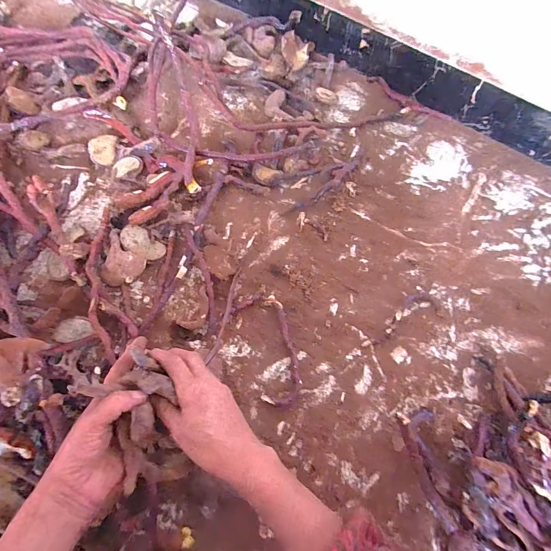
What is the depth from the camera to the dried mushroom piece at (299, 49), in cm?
68.5
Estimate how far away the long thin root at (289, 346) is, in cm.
49.7
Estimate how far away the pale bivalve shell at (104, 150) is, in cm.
60.5
